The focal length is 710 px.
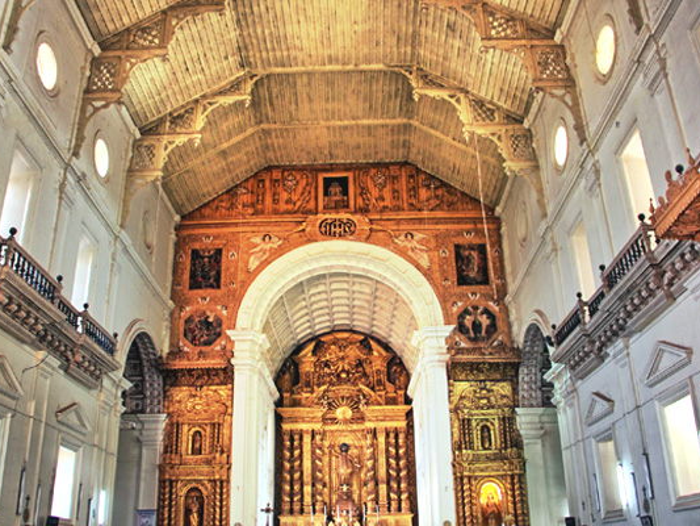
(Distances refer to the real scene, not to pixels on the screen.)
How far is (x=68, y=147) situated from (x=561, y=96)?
1016cm

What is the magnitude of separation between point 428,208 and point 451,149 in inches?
93.9

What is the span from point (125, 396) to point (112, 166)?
23.8ft

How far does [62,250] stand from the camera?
14105 mm

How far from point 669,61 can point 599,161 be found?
3.28 m

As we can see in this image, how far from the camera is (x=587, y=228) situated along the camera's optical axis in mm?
14537

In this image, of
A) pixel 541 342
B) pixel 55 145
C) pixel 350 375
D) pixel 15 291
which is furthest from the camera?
pixel 350 375

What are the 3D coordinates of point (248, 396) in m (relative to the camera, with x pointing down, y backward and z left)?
(3.97, -21.00, 3.02)

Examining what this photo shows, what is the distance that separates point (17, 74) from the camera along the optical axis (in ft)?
39.3

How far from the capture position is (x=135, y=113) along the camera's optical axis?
18.0 m

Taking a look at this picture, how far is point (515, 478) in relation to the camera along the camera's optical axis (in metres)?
21.1

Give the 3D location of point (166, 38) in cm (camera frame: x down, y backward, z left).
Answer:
(-497, -1558, 408)

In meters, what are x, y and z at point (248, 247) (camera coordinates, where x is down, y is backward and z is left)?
(-0.49, -22.86, 3.28)

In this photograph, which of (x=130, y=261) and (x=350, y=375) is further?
(x=350, y=375)

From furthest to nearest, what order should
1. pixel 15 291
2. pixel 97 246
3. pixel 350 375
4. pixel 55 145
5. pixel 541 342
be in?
pixel 350 375 → pixel 541 342 → pixel 97 246 → pixel 55 145 → pixel 15 291

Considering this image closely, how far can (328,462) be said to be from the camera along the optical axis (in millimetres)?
28707

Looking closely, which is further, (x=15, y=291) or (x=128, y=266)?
(x=128, y=266)

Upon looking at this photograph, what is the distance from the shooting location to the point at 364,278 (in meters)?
24.6

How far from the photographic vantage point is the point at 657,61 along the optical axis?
10995 millimetres

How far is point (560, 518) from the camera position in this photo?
67.1ft

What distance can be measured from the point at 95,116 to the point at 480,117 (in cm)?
958

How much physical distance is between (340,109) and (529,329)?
861 centimetres

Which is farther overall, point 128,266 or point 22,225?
point 128,266
